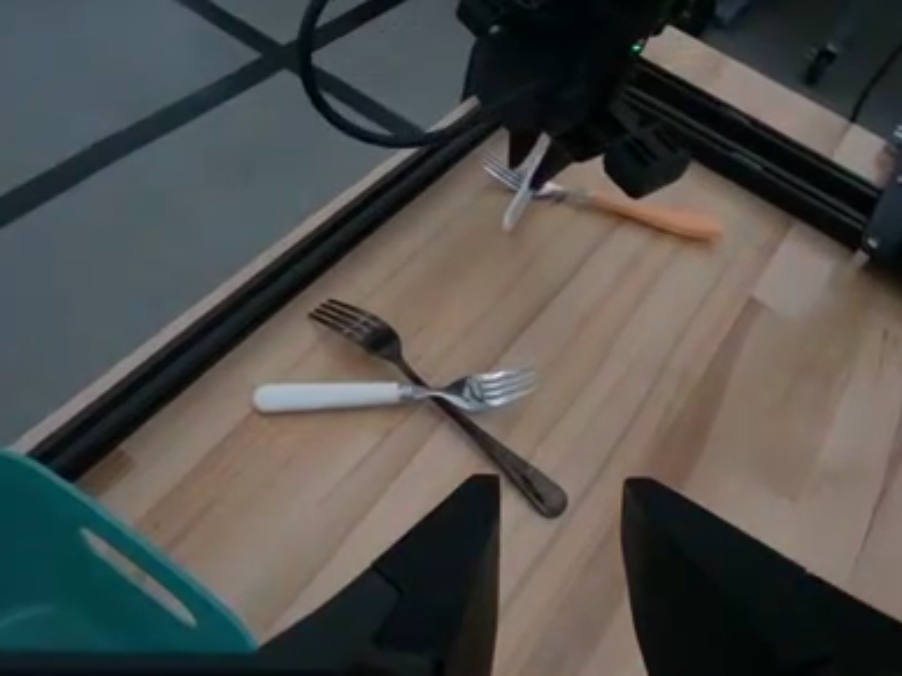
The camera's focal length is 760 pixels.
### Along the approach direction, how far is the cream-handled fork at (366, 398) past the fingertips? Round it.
13 in in the pointing direction.

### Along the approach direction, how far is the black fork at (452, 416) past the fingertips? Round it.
13 in in the pointing direction.

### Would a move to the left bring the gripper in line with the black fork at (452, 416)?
yes

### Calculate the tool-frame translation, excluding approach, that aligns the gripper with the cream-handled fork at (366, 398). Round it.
It's 4 in to the left and 4 in down.

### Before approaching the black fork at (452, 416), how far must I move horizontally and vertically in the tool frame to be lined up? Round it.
The in-plane displacement from the gripper axis to the black fork at (452, 416) amounts to 2 in to the left and 5 in down.

